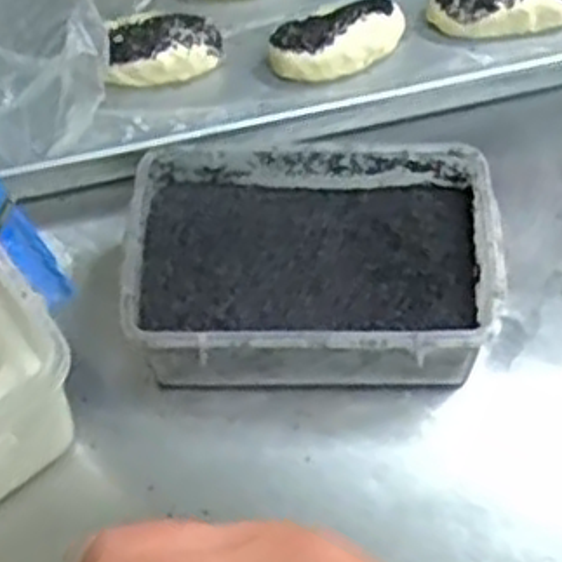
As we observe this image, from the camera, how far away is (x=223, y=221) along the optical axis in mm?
664

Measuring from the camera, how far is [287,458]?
0.620m

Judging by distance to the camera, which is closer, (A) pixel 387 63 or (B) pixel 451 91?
(B) pixel 451 91

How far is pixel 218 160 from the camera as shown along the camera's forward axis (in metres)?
0.678

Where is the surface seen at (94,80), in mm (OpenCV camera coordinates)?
(-121, -130, 725)

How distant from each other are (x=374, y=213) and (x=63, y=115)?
0.213 meters

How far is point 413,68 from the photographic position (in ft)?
2.576

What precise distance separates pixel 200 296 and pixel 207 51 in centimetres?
24.0

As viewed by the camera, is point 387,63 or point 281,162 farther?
point 387,63

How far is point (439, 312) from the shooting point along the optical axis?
64.2cm

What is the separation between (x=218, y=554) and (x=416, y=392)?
0.413 metres

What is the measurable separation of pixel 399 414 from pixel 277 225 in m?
0.137

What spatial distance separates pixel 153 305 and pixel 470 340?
7.04 inches

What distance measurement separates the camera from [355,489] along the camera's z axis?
60.8cm

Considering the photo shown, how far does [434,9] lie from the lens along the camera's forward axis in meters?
0.823

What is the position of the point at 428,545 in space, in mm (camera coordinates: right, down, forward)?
(83, 148, 599)

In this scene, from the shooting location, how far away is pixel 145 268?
0.630 meters

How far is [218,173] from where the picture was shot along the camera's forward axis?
2.242ft

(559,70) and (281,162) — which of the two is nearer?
(281,162)

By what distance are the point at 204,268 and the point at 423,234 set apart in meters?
0.136

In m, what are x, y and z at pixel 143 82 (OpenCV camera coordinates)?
(-0.098, -0.142, 0.798)
